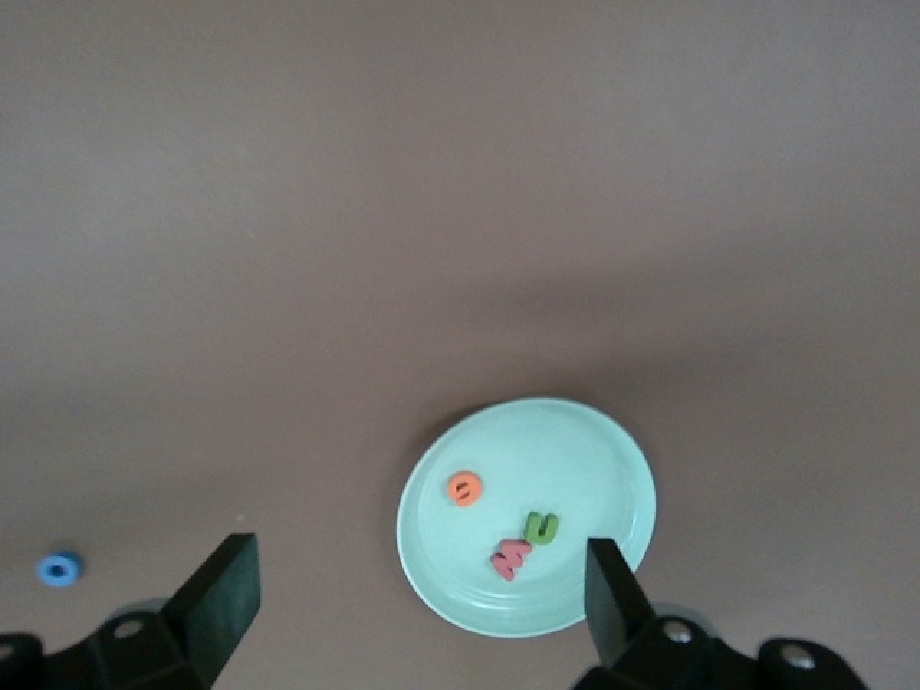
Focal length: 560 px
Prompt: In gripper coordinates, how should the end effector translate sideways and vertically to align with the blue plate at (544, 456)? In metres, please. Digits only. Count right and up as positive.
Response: (0.075, -0.054)

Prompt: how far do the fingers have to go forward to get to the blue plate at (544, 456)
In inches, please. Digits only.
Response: 10.1

